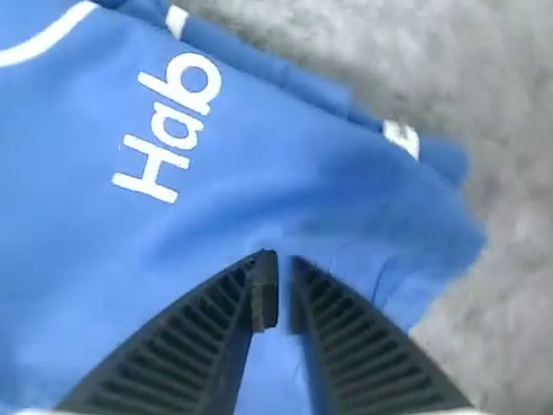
Q: Checking: how far is the surface at x=464, y=107 from my camera right now?
A: About 0.156 m
Q: From this vantage point, how far off is the surface at x=378, y=51?
A: About 0.151 m
Q: what is distance of the surface at x=500, y=145 to the camera
A: About 0.160 m
Q: Which is closer to the camera if you compare the surface at x=145, y=337 and the surface at x=332, y=56?
A: The surface at x=145, y=337
Q: From the camera's point of view, which is nearer: the surface at x=204, y=363 or the surface at x=423, y=116?
A: The surface at x=204, y=363
